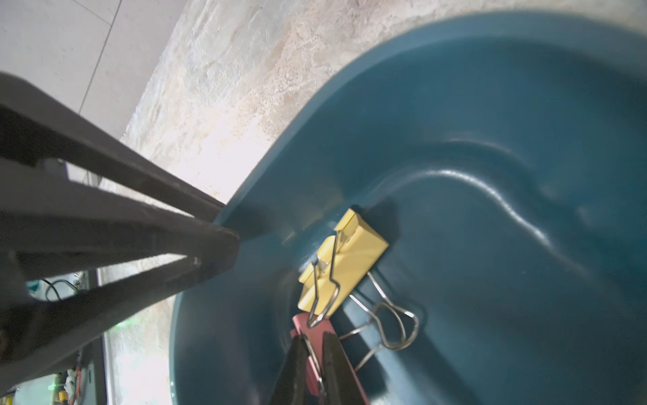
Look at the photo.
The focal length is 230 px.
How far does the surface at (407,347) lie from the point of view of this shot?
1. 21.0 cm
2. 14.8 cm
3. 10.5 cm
3
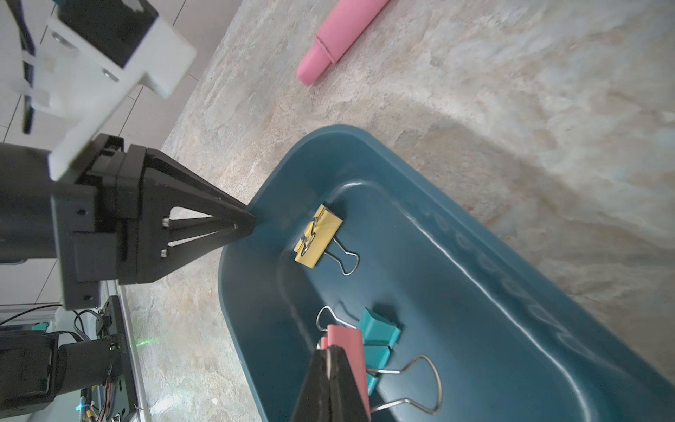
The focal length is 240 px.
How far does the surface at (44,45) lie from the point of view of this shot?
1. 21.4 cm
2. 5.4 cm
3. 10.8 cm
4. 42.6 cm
3
